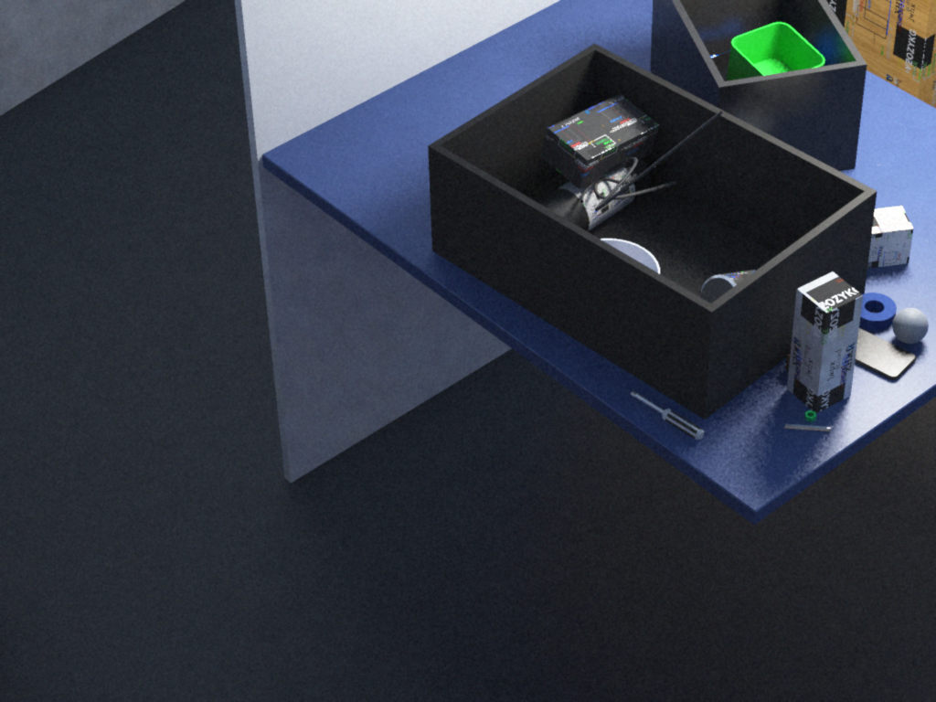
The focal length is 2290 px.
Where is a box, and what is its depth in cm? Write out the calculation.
Position in the image: (599, 140)
Opposite edges: (550, 164), (648, 116)
Size in the image = √((648 - 550)² + (164 - 116)²) = 109 px
Physical size ≈ 19.1 cm
Depth = focal length × physical size / size in the image = 2290 × 19.1 / 109 = 401.3 cm
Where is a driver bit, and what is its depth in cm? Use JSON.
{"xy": [807, 428], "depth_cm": 351.5}
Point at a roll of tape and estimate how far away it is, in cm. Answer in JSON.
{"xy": [880, 305], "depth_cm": 371.6}
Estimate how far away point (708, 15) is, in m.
4.178
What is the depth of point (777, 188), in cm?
375.0
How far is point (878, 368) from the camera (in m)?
3.609
